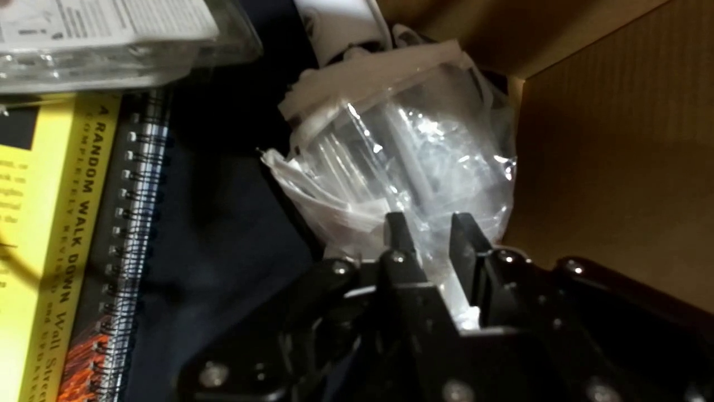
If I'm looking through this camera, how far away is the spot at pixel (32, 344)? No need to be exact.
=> 15 centimeters
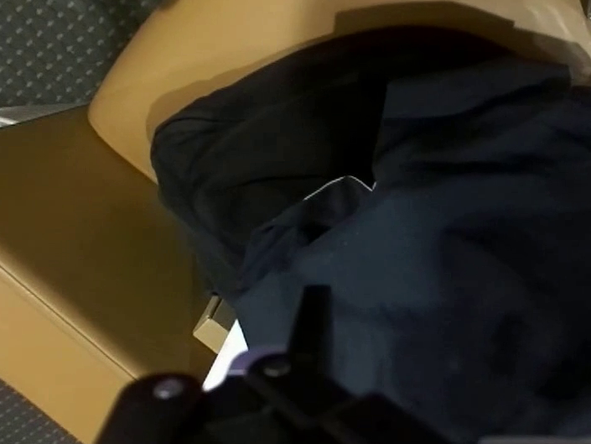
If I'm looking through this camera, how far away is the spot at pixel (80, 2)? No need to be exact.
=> 119 centimeters
